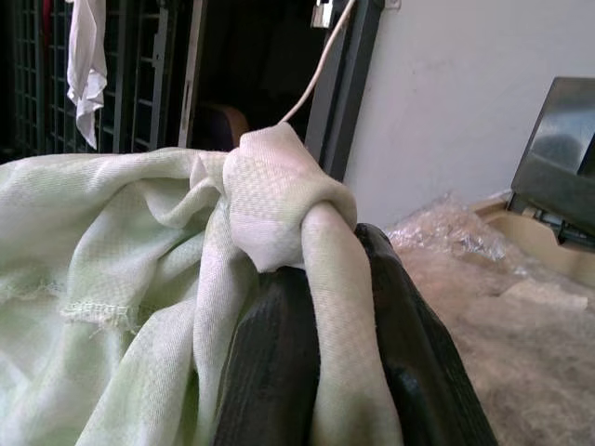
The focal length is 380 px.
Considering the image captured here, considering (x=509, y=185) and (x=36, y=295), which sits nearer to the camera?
(x=36, y=295)

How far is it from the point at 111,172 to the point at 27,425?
0.075 metres

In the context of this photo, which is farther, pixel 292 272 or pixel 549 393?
pixel 549 393

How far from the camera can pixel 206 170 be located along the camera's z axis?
8.6 centimetres

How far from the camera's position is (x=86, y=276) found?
101mm

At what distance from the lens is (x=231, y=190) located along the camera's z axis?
72 millimetres

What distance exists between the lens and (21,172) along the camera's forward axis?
0.098 meters

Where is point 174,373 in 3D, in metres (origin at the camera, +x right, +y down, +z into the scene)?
(-0.027, 0.033, 0.081)

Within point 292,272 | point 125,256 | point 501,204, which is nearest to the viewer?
point 292,272

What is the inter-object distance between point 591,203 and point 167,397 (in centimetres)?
46.4

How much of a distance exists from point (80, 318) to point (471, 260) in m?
0.248

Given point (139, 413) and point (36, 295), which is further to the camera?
point (36, 295)

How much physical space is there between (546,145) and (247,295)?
46.0 centimetres

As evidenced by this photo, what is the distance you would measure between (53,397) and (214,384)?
56 mm

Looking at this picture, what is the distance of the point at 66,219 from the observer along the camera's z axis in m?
0.102

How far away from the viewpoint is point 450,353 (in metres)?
0.060

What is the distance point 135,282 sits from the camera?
0.099 m

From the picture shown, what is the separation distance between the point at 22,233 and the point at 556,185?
47.9 centimetres

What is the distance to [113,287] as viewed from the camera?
9.9 cm

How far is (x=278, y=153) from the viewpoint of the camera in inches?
2.87

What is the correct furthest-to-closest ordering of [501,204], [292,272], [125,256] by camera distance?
[501,204] > [125,256] > [292,272]

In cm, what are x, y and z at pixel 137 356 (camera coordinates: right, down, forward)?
(-3.6, 3.1, 8.5)

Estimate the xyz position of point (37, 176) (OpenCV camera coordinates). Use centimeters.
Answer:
(-6.8, -1.1, 9.7)
